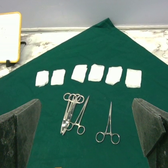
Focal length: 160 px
Query: What's the range from the camera to the gauze at pixel x=96, y=72, in inches?
Result: About 22.1 in.
Query: What distance is the surface at x=31, y=56 from the camera at, in inches?
Result: About 27.6 in.
Query: Which is more close to camera, the surface at x=137, y=165 or the surface at x=89, y=35?
Result: The surface at x=137, y=165.
Query: camera to the surface at x=109, y=38 distance pls
In inches, please.
Result: About 25.4 in.
Query: Which one is closer up, the surface at x=30, y=39 or the surface at x=136, y=131?
Result: The surface at x=136, y=131.
Query: distance camera the surface at x=18, y=84
In inches, please.
Result: About 24.4 in.
